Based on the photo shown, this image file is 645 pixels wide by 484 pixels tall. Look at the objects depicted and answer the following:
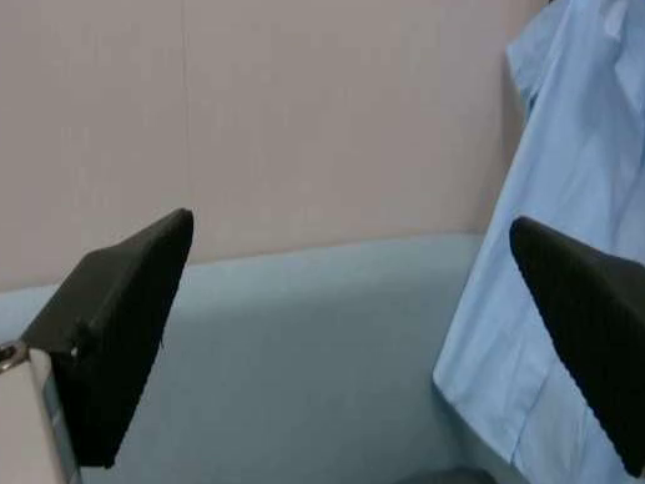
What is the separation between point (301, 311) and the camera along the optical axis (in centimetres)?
71.1

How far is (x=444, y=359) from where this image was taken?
83.4 cm

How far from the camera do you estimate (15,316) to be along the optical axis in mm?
575

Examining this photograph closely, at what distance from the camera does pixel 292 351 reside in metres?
0.719

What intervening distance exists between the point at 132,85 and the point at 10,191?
0.207 meters

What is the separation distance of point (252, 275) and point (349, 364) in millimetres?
227

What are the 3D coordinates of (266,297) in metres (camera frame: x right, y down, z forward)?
(-0.096, 0.071, 0.693)

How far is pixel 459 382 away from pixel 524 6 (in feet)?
1.938

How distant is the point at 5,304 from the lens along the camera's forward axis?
579 mm

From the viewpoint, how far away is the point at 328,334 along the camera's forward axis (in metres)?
0.737

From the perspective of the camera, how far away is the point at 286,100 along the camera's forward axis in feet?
2.268

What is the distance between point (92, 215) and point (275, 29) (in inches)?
14.36

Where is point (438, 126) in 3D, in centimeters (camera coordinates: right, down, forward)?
(23.3, -17.4, 80.8)

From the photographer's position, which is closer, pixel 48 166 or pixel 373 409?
pixel 48 166

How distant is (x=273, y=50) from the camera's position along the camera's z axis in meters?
0.667

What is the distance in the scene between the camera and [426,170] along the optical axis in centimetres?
82.3

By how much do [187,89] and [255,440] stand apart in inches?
18.46

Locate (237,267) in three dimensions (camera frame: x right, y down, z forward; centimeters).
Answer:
(-14.5, 3.3, 69.3)

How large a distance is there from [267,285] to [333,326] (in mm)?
135
